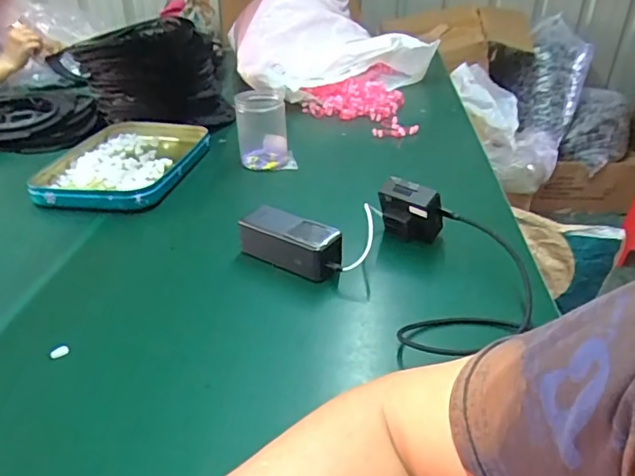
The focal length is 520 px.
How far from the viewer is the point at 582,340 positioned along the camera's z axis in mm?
237

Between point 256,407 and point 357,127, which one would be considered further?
point 357,127

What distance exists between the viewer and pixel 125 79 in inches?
41.90

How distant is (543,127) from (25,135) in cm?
241.4

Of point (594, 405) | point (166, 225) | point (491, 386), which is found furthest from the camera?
point (166, 225)

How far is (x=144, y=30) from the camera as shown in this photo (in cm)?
122.8

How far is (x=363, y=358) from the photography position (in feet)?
1.72

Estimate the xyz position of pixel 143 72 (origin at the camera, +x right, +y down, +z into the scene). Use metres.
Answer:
(-0.359, -0.341, 1.062)

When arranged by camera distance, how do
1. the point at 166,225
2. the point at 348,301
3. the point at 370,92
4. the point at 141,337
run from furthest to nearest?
the point at 370,92 → the point at 166,225 → the point at 348,301 → the point at 141,337

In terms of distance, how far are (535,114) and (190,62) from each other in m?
2.11

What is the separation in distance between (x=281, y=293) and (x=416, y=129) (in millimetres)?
640

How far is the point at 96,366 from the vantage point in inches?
20.87

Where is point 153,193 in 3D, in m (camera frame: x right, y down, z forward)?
(-0.256, -0.069, 0.803)

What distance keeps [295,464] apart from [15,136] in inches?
39.62

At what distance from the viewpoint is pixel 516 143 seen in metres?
2.38

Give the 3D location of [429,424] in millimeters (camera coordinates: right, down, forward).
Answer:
(72, 120, 331)

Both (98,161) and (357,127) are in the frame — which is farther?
(357,127)

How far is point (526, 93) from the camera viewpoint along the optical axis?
267.1 cm

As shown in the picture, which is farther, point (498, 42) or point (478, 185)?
point (498, 42)

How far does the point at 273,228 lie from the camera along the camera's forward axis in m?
0.66

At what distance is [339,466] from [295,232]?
34.4cm

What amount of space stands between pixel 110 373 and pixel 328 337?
0.744 feet

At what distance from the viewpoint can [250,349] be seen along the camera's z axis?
1.756 ft
